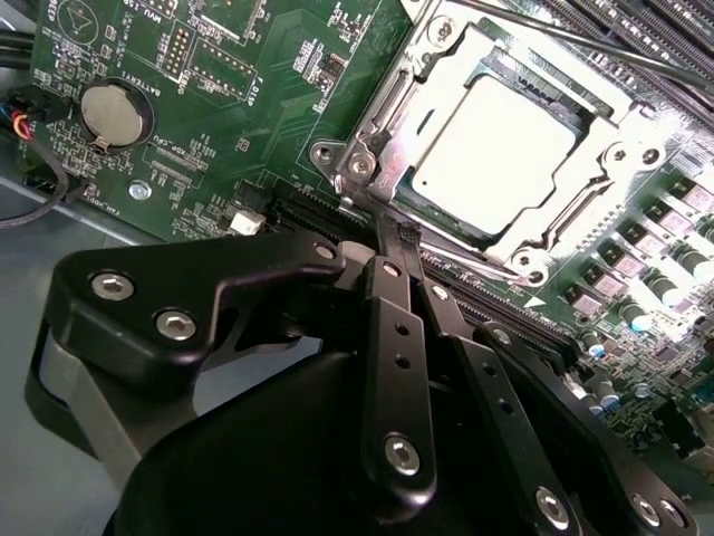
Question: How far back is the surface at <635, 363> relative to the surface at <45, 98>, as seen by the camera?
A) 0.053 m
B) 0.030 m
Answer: A)

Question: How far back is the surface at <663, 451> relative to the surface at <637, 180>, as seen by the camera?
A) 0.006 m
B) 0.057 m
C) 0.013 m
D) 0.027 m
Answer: B)

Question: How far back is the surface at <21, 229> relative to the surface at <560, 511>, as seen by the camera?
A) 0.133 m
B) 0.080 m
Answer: B)

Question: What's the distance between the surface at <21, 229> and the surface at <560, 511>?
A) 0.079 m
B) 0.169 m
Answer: B)

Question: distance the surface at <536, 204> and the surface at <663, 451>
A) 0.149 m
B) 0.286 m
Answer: A)

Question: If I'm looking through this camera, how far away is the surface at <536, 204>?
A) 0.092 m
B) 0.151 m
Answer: B)

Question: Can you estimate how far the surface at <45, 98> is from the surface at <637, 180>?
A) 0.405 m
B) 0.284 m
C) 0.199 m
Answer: C)

